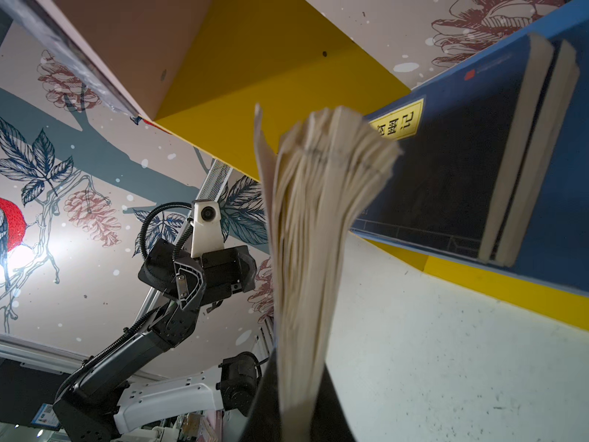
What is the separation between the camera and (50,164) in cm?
67.3

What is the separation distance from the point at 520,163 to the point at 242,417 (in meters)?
0.847

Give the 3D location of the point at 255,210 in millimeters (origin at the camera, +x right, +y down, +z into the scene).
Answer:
(-131, -35, 833)

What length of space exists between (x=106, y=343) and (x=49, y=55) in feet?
2.511

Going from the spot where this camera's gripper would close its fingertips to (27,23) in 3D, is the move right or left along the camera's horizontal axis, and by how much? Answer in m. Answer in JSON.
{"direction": "left", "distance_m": 0.128}

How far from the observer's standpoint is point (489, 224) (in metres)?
0.140

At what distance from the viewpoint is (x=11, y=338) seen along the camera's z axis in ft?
2.246

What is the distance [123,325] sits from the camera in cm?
75.9

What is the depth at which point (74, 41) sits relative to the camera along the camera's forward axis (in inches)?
5.00

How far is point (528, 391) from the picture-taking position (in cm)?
22.5

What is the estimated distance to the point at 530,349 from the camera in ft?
0.771

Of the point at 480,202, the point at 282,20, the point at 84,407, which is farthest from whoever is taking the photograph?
the point at 84,407

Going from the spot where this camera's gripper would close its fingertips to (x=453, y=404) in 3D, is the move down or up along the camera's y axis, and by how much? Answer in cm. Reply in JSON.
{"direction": "down", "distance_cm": 13.9}

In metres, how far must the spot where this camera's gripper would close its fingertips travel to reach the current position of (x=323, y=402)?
0.029

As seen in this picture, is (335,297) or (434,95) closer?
(335,297)

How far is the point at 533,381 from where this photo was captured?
224mm

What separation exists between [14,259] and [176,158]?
1.598ft

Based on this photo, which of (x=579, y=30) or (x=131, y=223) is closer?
(x=579, y=30)

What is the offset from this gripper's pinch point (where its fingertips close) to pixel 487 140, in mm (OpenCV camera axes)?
(121, -96, 58)

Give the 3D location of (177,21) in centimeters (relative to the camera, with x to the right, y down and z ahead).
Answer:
(-9.7, -15.5, 20.4)

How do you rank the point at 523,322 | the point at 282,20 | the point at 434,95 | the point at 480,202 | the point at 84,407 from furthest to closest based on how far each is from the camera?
the point at 84,407 → the point at 282,20 → the point at 523,322 → the point at 434,95 → the point at 480,202

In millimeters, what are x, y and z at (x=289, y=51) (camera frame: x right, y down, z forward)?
(-6, -184, 283)

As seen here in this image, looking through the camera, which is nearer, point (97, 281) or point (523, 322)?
point (523, 322)

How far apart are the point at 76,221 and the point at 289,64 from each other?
0.759 meters

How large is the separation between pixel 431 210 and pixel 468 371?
0.208 m

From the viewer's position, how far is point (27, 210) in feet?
2.197

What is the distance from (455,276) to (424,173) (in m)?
0.193
